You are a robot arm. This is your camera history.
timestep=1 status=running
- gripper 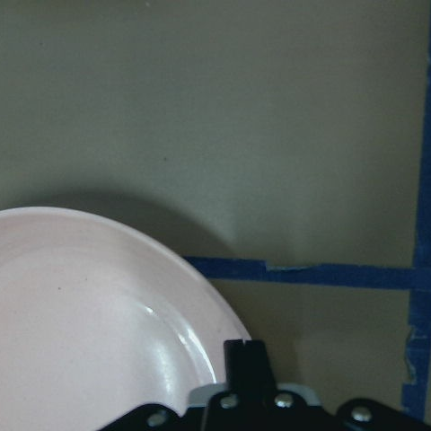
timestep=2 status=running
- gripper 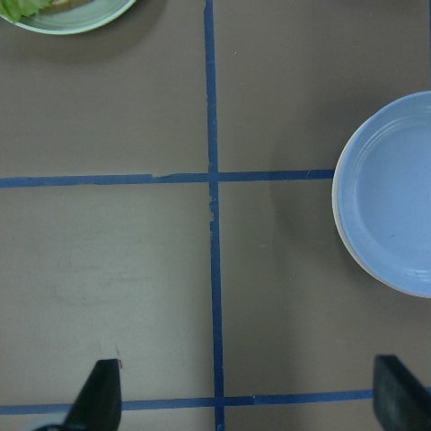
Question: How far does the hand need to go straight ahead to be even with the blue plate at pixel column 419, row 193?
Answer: 0.293 metres

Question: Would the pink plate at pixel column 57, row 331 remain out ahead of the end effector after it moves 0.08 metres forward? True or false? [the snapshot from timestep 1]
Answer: False

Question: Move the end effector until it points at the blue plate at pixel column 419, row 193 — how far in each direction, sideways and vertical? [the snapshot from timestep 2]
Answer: Right: 0.207 metres, up: 0.050 metres

